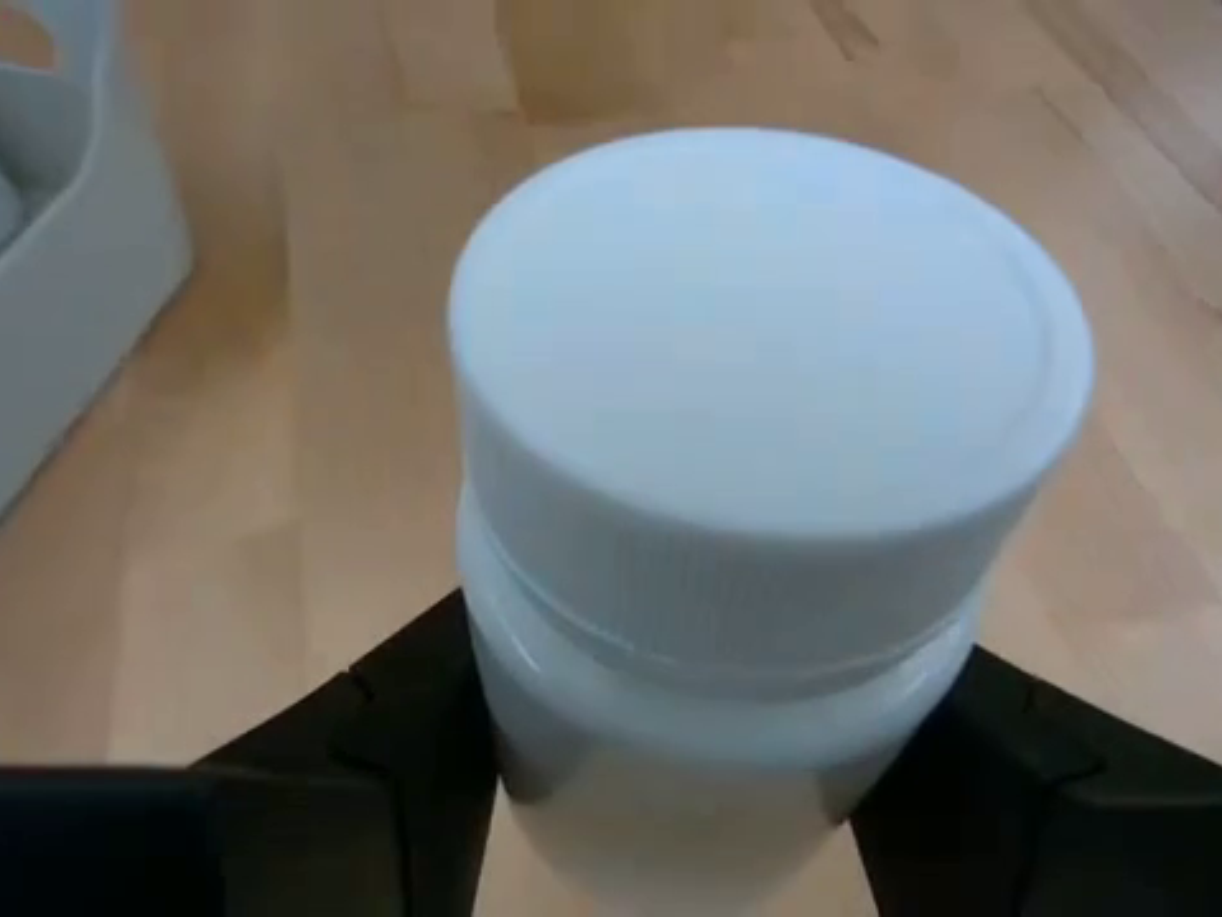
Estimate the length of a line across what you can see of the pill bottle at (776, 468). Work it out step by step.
True span ≈ 7.0 cm
Edge pixels: (758, 131), (798, 869)
Span in pixels = √((798 - 758)² + (869 - 131)²) = 739 px
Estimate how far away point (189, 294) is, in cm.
26.9
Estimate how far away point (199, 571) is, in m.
0.216
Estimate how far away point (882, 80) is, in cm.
33.4
